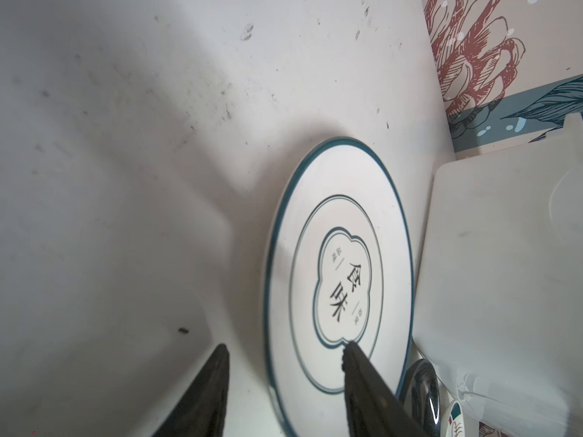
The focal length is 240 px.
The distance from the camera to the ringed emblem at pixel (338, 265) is 16.2 cm.
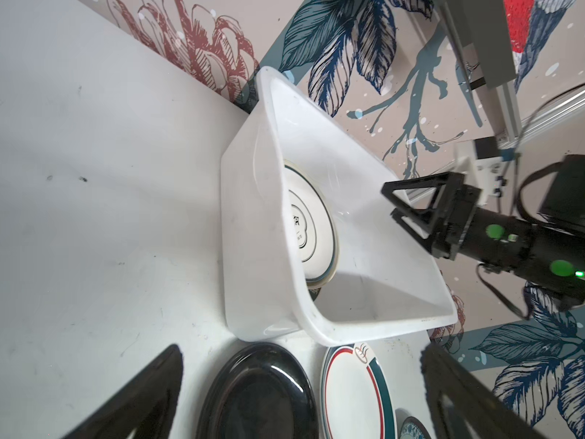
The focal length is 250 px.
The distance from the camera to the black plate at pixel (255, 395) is 27.1 cm.
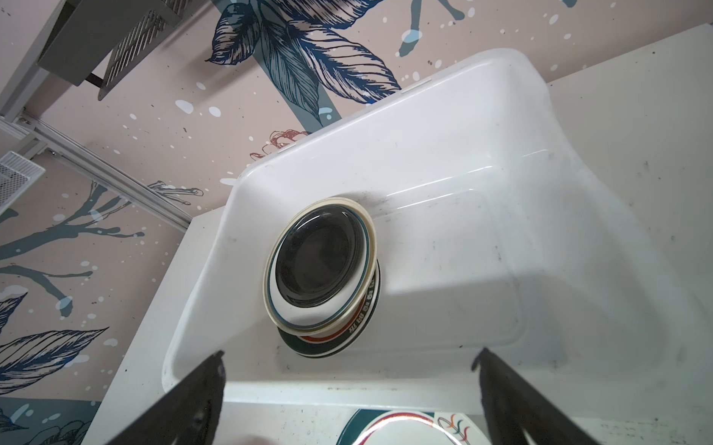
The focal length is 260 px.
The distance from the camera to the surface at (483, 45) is 39.5 cm.
